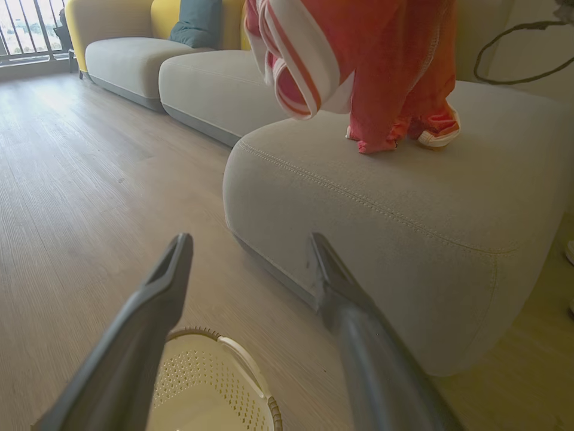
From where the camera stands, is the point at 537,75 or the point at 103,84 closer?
the point at 537,75

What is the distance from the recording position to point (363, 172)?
488mm

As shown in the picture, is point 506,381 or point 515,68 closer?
point 506,381

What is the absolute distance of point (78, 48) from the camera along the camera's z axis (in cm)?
225.7

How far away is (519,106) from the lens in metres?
0.856

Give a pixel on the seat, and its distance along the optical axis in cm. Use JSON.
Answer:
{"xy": [385, 198], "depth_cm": 45.3}

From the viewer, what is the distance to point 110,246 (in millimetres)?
803

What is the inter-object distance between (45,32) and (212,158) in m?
2.978

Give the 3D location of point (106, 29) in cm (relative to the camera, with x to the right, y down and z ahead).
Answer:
(-149.3, -155.2, 222.3)

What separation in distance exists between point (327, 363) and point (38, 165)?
1.376 meters

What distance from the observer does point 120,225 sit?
2.892ft

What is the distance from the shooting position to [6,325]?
1.901 ft

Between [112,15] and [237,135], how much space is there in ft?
6.616

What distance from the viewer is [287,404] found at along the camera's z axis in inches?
20.84

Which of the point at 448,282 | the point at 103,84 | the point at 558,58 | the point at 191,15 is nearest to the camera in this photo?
the point at 448,282

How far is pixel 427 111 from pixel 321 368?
0.507m

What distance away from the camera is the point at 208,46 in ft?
5.857

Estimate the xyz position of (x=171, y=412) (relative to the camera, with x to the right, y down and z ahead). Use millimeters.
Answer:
(-192, 329, 476)
